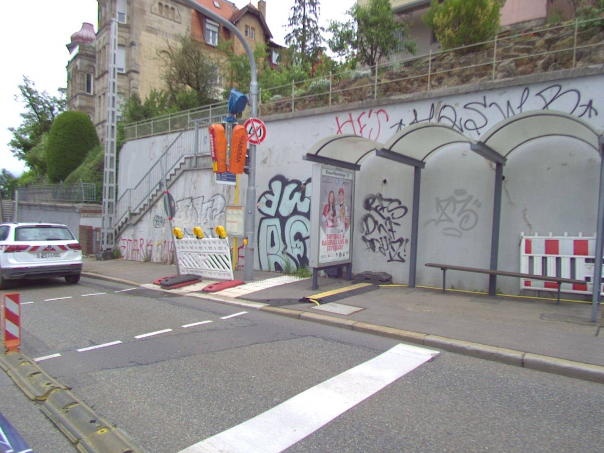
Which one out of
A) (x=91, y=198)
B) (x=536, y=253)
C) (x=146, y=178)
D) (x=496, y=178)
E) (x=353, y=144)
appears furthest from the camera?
(x=91, y=198)

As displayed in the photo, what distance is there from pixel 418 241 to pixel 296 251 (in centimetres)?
330

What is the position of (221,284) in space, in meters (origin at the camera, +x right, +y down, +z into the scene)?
(-1.90, 1.33, 9.33)

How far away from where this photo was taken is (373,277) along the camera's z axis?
26.9 feet

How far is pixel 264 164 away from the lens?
10.9 metres

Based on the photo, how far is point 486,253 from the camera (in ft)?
23.9

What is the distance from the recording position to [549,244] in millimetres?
6729

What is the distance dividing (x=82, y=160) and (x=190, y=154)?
36.3 ft

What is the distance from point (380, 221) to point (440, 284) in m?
1.81

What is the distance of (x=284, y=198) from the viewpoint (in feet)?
34.1

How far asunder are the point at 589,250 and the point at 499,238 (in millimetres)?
1318

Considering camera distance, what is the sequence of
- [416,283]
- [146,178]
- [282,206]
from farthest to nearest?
[146,178] > [282,206] > [416,283]

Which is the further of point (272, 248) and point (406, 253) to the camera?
point (272, 248)

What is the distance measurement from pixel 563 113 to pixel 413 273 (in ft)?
13.1

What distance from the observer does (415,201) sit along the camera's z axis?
8.20 meters

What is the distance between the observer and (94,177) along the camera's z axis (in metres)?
19.9

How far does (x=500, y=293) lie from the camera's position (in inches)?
279

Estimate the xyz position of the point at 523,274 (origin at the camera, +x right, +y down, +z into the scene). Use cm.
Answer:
(377, 80, 668)

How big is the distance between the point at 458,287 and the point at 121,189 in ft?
56.4

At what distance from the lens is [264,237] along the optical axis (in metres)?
10.8

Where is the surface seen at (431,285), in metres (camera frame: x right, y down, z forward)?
(2.61, 1.15, 7.87)

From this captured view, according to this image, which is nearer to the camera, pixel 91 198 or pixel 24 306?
pixel 24 306

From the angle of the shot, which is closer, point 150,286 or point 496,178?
point 496,178
